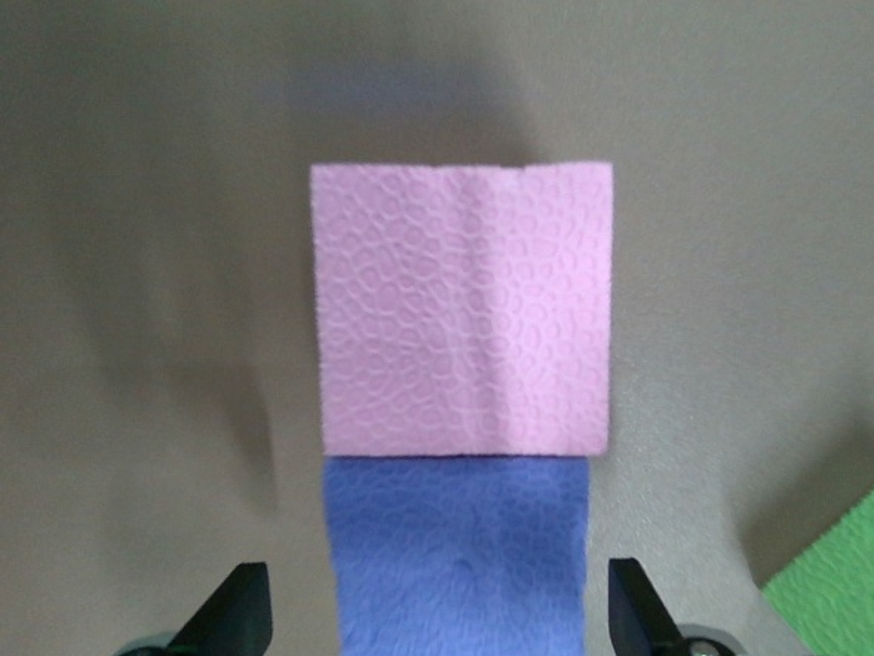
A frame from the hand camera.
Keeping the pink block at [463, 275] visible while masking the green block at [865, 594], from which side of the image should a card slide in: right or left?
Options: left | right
right

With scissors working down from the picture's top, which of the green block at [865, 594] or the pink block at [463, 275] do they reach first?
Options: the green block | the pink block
the pink block

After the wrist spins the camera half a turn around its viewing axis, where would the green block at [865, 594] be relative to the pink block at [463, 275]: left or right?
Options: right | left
left

